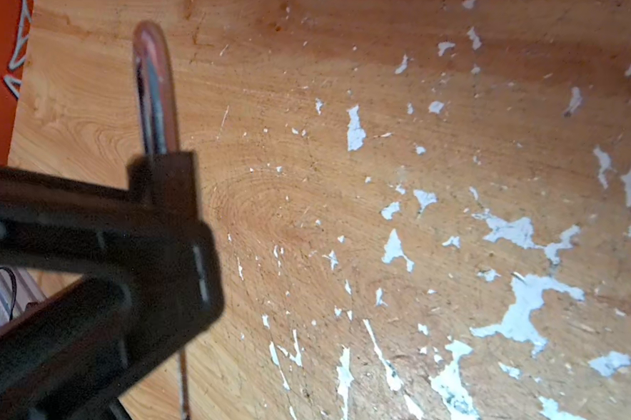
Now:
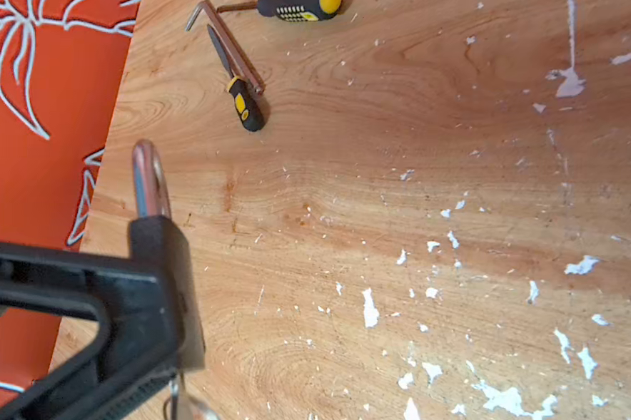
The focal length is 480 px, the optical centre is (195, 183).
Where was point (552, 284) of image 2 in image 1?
[604, 90]
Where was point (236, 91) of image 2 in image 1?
out of view
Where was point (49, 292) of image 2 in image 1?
moved
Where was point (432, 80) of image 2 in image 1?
out of view
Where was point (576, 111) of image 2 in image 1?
out of view
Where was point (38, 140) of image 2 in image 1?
out of view
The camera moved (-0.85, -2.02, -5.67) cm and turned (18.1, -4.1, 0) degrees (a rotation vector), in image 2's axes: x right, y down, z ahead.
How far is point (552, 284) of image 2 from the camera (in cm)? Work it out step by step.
Same point in image 1: (604, 90)
Lens distortion: small
Corrected for the turn = (604, 90) rotated by (-18.1, 4.1, 0) degrees = (662, 242)
Shift in x = 662 - 552 = 110 px
Pixels from centre = 662 - 195 = 467 px
Depth = (focal length × move right - pixels from centre × move ahead) / shift = (480 × (-0.85) - 467 × (-5.67)) / 110 = (-408 - (-2647.89)) / 110 = 2239.89 / 110 = 20.4 cm
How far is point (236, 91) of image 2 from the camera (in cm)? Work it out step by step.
Same point in image 1: out of view, so can't triangulate
Depth ≈ 41.9 cm
